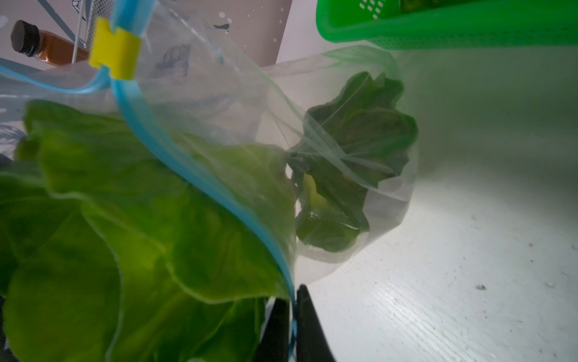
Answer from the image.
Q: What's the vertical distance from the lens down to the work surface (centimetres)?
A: ~24.3 cm
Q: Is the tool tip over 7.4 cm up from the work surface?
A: yes
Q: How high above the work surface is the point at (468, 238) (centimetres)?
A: ~0.0 cm
